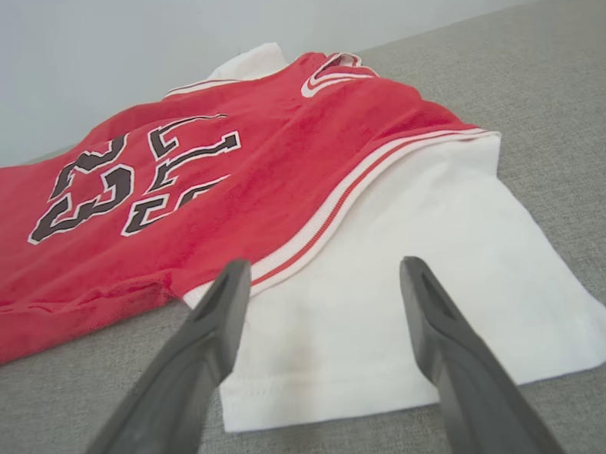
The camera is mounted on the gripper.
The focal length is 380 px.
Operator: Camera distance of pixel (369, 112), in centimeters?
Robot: roughly 20.2 cm
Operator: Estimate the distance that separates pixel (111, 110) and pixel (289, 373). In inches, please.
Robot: roughly 24.6 in
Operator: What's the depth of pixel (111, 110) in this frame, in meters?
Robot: roughly 0.633 m
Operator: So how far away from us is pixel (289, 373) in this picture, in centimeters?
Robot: roughly 13.6 cm
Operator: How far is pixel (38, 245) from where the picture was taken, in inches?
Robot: roughly 10.0 in
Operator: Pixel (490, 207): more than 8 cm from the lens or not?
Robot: yep
